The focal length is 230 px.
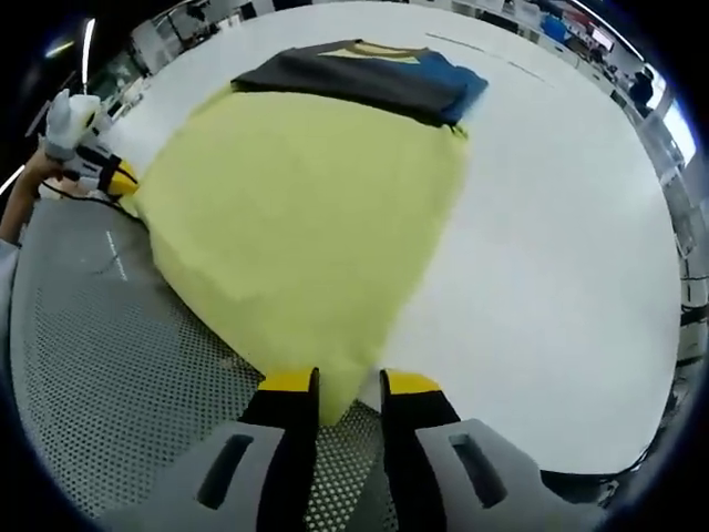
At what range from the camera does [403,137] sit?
17.1 centimetres

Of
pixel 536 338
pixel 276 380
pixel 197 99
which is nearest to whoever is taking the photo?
pixel 276 380

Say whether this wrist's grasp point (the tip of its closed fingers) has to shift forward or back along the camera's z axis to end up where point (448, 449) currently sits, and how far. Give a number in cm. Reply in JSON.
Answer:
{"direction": "back", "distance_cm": 7.9}

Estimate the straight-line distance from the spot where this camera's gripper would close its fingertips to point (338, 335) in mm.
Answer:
25

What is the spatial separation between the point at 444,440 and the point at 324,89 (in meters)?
0.298

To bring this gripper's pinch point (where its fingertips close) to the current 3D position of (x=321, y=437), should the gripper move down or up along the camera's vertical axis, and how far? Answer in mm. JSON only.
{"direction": "down", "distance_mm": 44}

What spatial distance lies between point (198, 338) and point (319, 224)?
0.122 m

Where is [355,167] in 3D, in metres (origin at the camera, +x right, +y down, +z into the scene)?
(0.004, -0.074, 0.165)

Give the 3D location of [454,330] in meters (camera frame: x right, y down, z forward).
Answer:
(0.061, 0.037, 0.124)

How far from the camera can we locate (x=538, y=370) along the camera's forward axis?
0.347 feet

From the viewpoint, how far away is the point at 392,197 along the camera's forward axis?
153mm

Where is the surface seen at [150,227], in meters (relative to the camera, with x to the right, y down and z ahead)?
(-0.203, -0.040, 0.172)

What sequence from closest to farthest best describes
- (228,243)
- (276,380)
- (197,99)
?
(276,380) → (228,243) → (197,99)

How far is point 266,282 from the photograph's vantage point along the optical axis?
0.471ft

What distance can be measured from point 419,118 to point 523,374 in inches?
8.71

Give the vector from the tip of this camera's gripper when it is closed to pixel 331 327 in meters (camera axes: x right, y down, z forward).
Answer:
(-0.022, -0.021, 0.003)

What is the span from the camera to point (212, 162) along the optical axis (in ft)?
0.628

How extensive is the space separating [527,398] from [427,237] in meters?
0.130

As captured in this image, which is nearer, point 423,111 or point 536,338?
point 536,338

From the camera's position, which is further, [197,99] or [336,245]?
[197,99]

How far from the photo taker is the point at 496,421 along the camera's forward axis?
0.101 m

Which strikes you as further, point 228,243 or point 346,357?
point 228,243

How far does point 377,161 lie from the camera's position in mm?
165

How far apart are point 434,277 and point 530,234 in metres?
0.088

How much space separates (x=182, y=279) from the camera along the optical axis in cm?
15.2

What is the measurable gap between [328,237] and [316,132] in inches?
4.27

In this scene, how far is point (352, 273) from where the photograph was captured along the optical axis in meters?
0.139
